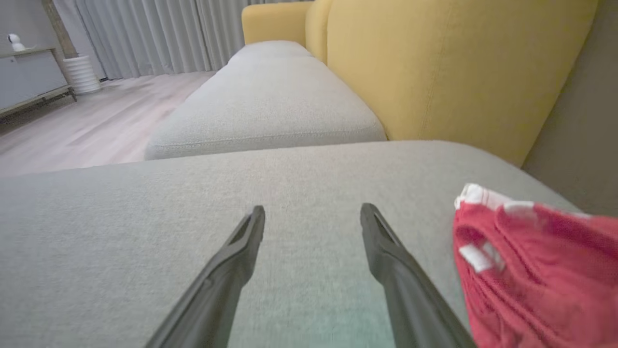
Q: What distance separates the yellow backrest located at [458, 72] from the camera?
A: 41.1 cm
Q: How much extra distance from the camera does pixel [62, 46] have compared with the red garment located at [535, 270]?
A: 210.1 cm
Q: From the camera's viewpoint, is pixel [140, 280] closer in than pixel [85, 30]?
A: Yes
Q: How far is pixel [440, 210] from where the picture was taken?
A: 23.0 cm
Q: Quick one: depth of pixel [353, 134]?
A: 52.6 cm
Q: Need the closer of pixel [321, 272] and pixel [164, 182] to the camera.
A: Pixel [321, 272]
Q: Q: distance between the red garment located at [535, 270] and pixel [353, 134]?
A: 42.7 cm
